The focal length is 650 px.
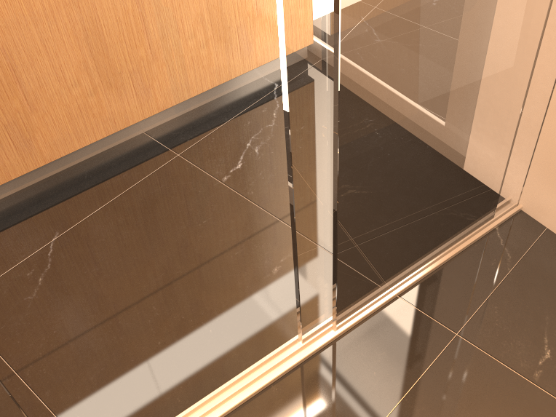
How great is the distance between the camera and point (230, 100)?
115 inches

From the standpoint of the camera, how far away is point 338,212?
64.4 inches

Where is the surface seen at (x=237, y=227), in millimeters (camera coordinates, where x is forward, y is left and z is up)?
(2379, 148, -70)

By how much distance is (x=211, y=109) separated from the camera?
288 cm

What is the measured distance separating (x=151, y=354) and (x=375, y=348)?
702mm

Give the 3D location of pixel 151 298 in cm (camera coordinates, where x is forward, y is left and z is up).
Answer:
(218, 43, -30)

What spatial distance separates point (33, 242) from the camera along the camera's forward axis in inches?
94.0

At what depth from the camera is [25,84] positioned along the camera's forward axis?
90.2 inches

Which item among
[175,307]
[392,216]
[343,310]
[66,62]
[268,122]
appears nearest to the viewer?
[392,216]

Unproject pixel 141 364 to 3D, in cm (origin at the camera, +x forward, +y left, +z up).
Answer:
(200, 42, -48)

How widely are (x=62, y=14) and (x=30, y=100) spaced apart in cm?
33

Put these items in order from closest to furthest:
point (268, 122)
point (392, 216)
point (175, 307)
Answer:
point (392, 216), point (175, 307), point (268, 122)

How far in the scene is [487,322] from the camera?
2029 millimetres

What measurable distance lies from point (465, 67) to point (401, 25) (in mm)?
320

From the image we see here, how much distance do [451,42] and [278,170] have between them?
1168 mm

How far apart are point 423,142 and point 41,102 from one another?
56.1 inches

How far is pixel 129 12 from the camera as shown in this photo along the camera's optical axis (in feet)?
7.79

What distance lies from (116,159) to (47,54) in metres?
0.54

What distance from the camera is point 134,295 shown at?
2190 millimetres

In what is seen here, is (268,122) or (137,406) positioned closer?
(137,406)

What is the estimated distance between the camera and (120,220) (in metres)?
2.44

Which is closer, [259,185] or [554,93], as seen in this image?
[554,93]

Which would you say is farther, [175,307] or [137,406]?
[175,307]
